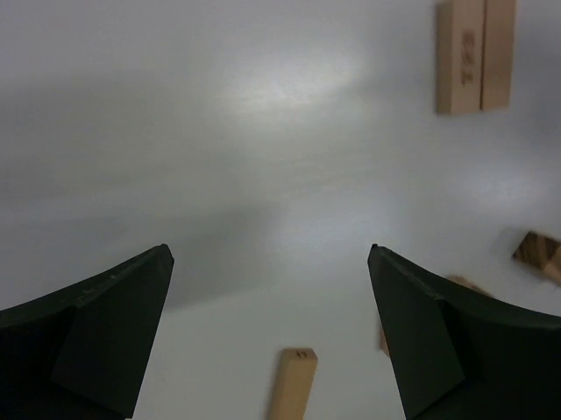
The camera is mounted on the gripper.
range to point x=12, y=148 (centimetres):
18.5
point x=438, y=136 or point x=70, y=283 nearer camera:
point x=70, y=283
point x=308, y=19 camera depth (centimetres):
20.9
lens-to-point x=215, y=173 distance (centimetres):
21.9
